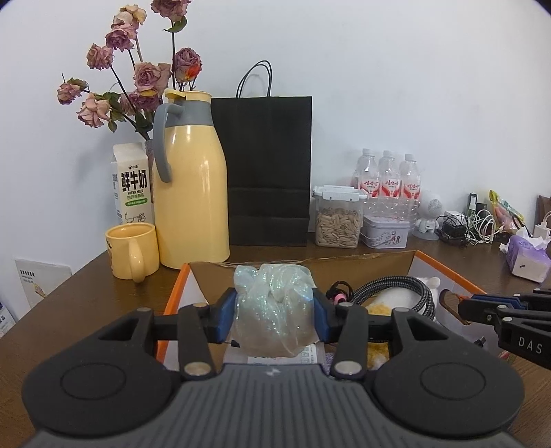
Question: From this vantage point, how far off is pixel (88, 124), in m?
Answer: 0.382 metres

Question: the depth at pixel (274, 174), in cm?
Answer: 53.5 centimetres

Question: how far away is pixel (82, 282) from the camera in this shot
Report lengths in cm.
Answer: 35.8 centimetres

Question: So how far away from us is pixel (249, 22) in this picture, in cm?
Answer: 52.0 centimetres

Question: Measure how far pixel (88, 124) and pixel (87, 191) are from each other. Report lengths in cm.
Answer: 34.7 centimetres

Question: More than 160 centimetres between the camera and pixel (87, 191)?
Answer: no

